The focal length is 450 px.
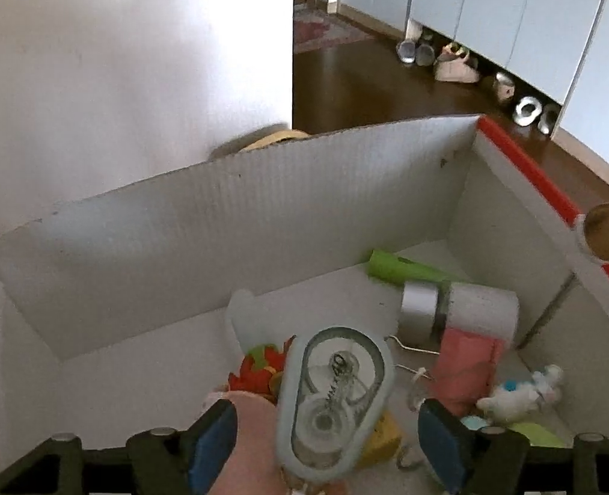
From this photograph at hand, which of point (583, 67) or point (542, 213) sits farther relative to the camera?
point (583, 67)

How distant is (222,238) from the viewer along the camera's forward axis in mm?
236

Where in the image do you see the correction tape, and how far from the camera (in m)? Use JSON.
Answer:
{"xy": [333, 399], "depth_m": 0.190}

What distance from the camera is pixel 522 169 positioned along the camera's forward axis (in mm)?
220

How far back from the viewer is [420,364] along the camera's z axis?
0.25 m

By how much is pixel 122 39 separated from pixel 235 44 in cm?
27.3

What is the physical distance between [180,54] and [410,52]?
1.60 m

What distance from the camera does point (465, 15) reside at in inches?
72.95

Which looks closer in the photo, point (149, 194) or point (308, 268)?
point (149, 194)

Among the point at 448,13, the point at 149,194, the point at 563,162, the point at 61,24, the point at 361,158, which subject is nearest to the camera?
the point at 149,194

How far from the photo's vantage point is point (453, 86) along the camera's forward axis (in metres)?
2.04

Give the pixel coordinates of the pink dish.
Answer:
[243,459]

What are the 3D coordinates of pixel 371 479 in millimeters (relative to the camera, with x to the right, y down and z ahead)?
(34, 118, 207)

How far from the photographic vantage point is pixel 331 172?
23.3 centimetres

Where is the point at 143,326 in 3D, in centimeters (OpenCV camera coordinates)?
(-9.8, 4.6, 25.9)

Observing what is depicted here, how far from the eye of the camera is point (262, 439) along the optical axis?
17.9cm

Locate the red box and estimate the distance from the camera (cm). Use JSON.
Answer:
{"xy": [525, 171], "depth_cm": 21.9}

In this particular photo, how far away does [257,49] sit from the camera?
1027 millimetres

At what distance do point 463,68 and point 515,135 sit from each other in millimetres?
465

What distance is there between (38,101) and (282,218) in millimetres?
824
